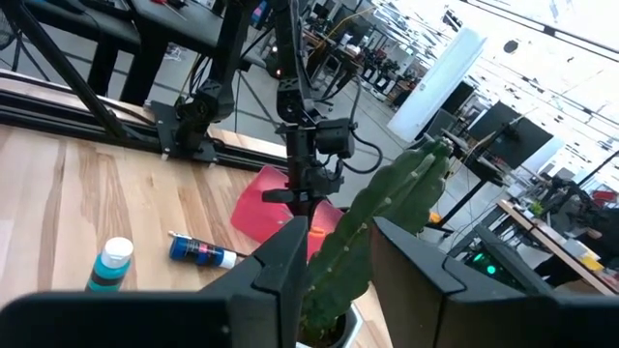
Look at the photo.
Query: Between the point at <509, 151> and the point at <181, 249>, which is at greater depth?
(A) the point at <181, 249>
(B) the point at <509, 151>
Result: (B) the point at <509, 151>
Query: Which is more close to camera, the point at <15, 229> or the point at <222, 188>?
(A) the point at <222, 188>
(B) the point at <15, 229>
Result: (B) the point at <15, 229>
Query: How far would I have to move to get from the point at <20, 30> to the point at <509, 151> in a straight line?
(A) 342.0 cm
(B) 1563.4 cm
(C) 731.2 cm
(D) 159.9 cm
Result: (A) 342.0 cm
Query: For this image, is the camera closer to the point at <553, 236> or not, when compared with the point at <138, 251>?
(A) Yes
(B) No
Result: (B) No
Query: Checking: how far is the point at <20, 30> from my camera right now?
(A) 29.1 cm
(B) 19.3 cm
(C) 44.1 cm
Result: (C) 44.1 cm
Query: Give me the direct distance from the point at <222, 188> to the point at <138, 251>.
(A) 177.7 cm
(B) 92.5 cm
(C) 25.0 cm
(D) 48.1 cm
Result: (C) 25.0 cm
